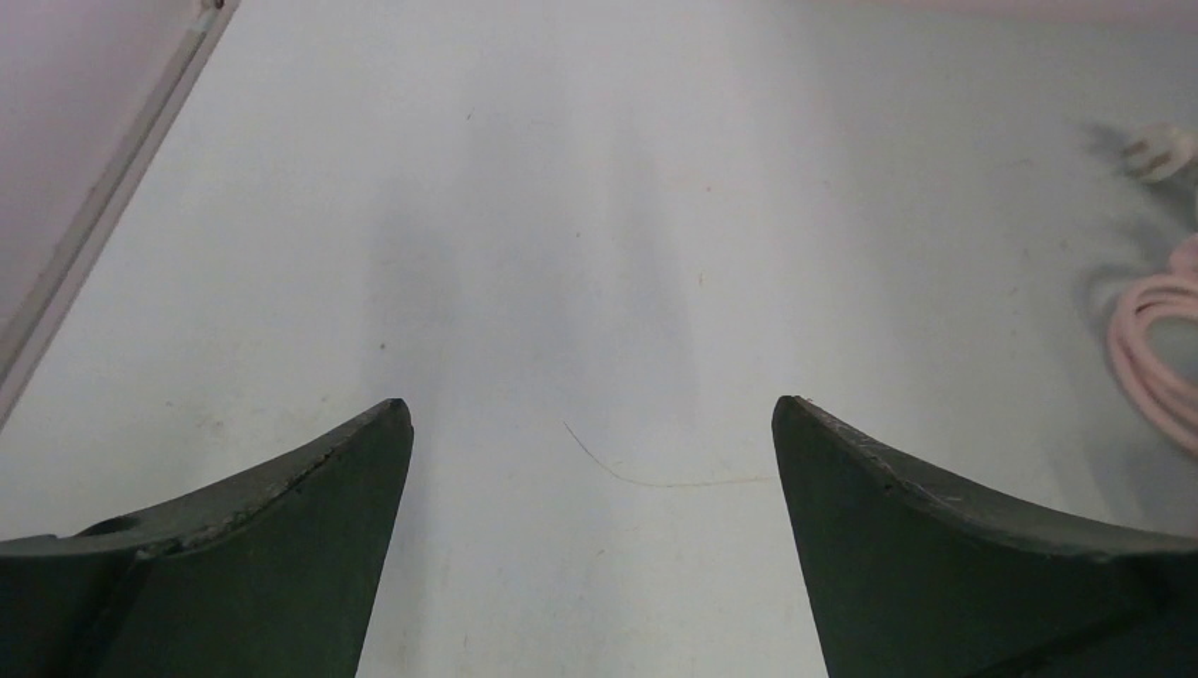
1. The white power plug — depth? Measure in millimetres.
393 mm.
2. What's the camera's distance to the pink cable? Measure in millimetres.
304 mm.
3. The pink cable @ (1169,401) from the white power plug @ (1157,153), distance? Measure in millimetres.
193 mm.
